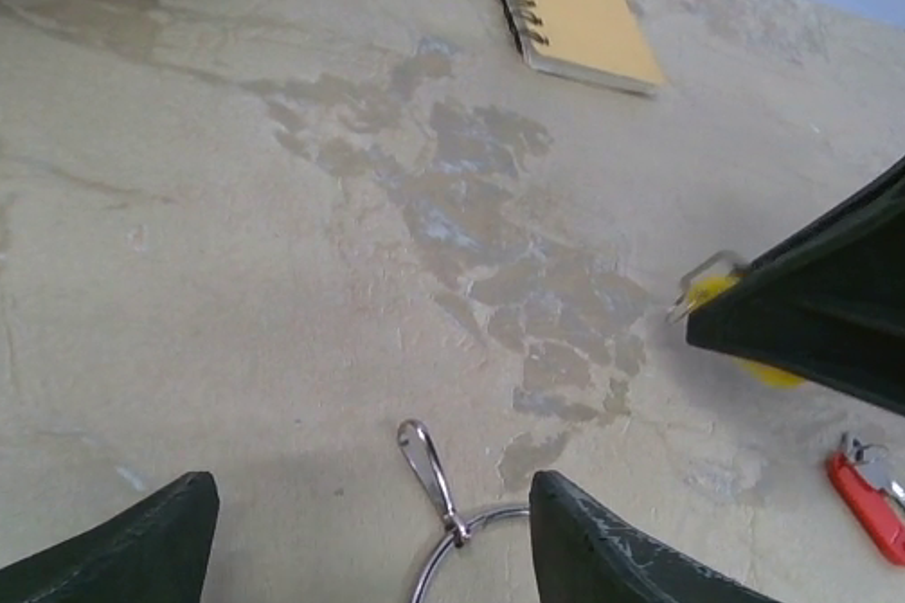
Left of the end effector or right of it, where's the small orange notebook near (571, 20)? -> Going by the photo, right.
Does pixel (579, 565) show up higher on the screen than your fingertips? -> No.
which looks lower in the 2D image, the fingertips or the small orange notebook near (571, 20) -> The fingertips are lower in the 2D image.
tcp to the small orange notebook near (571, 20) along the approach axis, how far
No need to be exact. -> 11 inches more.
